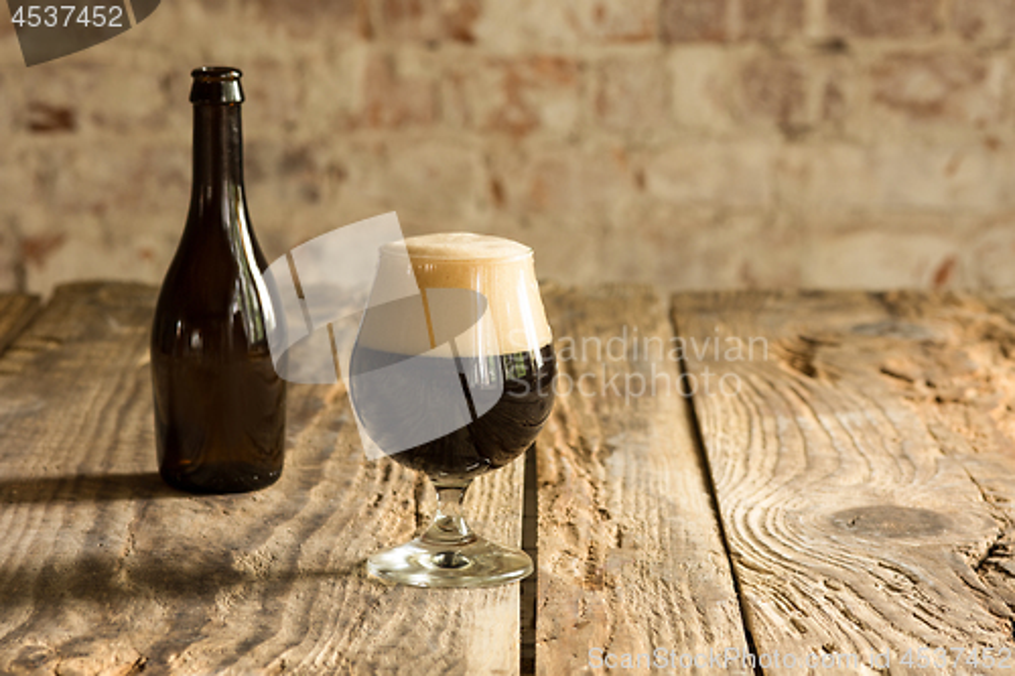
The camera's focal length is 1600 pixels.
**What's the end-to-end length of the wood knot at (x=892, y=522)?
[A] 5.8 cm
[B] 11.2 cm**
[A]

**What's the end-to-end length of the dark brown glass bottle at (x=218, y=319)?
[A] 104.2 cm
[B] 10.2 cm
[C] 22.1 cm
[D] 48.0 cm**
[C]

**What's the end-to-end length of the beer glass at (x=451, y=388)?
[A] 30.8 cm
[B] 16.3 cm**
[B]

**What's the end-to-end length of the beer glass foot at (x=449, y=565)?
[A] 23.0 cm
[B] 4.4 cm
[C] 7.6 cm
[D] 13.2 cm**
[C]

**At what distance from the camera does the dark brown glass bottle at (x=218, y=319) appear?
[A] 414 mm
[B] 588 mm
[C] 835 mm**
[C]

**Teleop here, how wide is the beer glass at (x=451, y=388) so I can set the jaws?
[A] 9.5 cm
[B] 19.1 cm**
[A]

